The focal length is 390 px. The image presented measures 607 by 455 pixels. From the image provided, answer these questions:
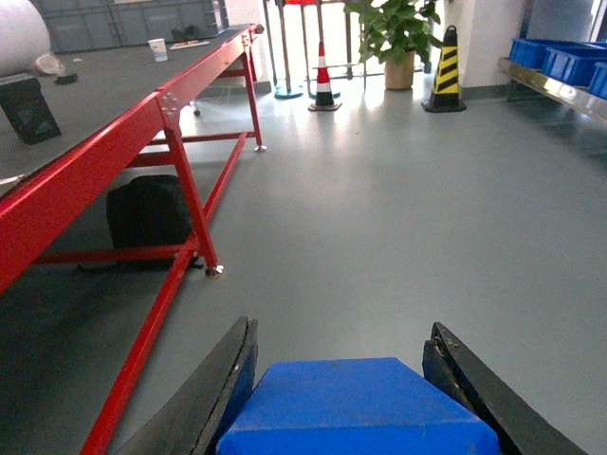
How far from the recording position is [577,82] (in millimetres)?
2355

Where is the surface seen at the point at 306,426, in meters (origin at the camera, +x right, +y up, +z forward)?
(-0.001, -0.034, 0.068)

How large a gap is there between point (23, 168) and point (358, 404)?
0.911 metres

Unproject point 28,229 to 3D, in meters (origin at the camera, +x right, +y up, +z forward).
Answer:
(-0.490, 0.014, 0.661)

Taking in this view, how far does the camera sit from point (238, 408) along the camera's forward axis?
0.256 feet

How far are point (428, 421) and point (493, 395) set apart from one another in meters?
0.013

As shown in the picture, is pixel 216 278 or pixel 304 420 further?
pixel 216 278

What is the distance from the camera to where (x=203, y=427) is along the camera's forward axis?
0.212 ft

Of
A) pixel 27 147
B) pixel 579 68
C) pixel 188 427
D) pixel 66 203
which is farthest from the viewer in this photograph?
pixel 579 68

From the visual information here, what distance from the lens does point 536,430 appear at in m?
0.064

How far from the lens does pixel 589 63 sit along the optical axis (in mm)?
2290

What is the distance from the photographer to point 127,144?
99.7 centimetres

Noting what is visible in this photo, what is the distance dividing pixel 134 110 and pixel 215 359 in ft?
3.745

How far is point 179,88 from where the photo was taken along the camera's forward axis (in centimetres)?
135.2

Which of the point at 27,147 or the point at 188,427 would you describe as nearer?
the point at 188,427

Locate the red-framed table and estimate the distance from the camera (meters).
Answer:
[113, 133], 0.934 meters

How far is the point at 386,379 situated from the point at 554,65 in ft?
10.241

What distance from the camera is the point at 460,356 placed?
7.5 cm
